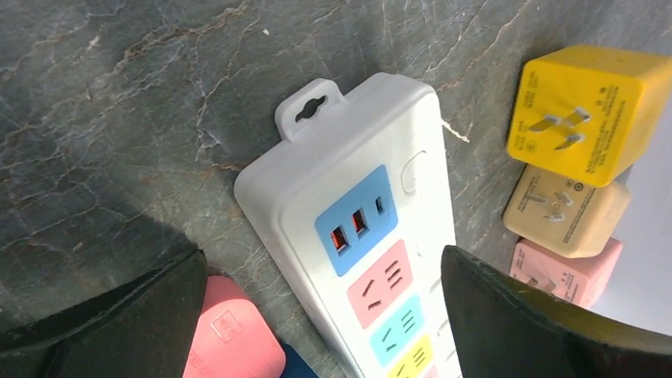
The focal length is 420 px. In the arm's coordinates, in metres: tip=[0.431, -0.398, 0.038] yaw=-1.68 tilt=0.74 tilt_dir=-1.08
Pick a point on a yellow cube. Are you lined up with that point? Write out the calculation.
Yellow cube: at (595, 90)
Where the gripper would land if it went straight down: (319, 254)
Offset right in the picture ≈ 0.171 m
Offset up in the picture ≈ 0.037 m
Picture right, in the arm's axes = (cos(yaw), sin(yaw)) = (cos(-1.68), sin(-1.68)) = (-0.109, -0.994)
Picture up, in the arm's axes = (-sin(yaw), cos(yaw)) = (0.994, -0.109)
Move = offset right * picture right + offset up * picture up = 0.171 * (-0.109, -0.994) + 0.037 * (0.994, -0.109) = (0.018, -0.174) m
Goal = tip + move = (0.431, -0.398) + (0.018, -0.174) = (0.449, -0.572) m
Length of the move = sqrt(0.018^2 + (-0.174)^2) = 0.175 m
Lined up (within 0.02 m)? 0.175 >= 0.02, so no
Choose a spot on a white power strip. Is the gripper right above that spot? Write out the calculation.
White power strip: at (344, 197)
Where the gripper would land if it went straight down: (319, 254)
Offset right in the picture ≈ 0.009 m
Offset up in the picture ≈ 0.022 m
Picture right, in the arm's axes = (cos(yaw), sin(yaw)) = (cos(-1.68), sin(-1.68)) = (-0.109, -0.994)
Picture up, in the arm's axes = (-sin(yaw), cos(yaw)) = (0.994, -0.109)
Move = offset right * picture right + offset up * picture up = 0.009 * (-0.109, -0.994) + 0.022 * (0.994, -0.109) = (0.021, -0.011) m
Goal = tip + move = (0.431, -0.398) + (0.021, -0.011) = (0.452, -0.409) m
Length of the move = sqrt(0.021^2 + (-0.011)^2) = 0.024 m
Lined up (within 0.02 m)? 0.024 >= 0.02, so no
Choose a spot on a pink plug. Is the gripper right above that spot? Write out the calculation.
Pink plug: at (234, 367)
Where the gripper would land if it went straight down: (319, 254)
Offset right in the picture ≈ -0.032 m
Offset up in the picture ≈ -0.050 m
Picture right, in the arm's axes = (cos(yaw), sin(yaw)) = (cos(-1.68), sin(-1.68)) = (-0.109, -0.994)
Picture up, in the arm's axes = (-sin(yaw), cos(yaw)) = (0.994, -0.109)
Move = offset right * picture right + offset up * picture up = -0.032 * (-0.109, -0.994) + (-0.050) * (0.994, -0.109) = (-0.046, 0.037) m
Goal = tip + move = (0.431, -0.398) + (-0.046, 0.037) = (0.385, -0.361) m
Length of the move = sqrt((-0.046)^2 + 0.037^2) = 0.059 m
Lined up (within 0.02 m)? 0.059 >= 0.02, so no
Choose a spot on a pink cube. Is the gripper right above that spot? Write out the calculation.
Pink cube: at (572, 279)
Where the gripper would land if it went straight down: (319, 254)
Offset right in the picture ≈ 0.229 m
Offset up in the picture ≈ -0.114 m
Picture right, in the arm's axes = (cos(yaw), sin(yaw)) = (cos(-1.68), sin(-1.68)) = (-0.109, -0.994)
Picture up, in the arm's axes = (-sin(yaw), cos(yaw)) = (0.994, -0.109)
Move = offset right * picture right + offset up * picture up = 0.229 * (-0.109, -0.994) + (-0.114) * (0.994, -0.109) = (-0.138, -0.215) m
Goal = tip + move = (0.431, -0.398) + (-0.138, -0.215) = (0.293, -0.613) m
Length of the move = sqrt((-0.138)^2 + (-0.215)^2) = 0.255 m
Lined up (within 0.02 m)? 0.255 >= 0.02, so no
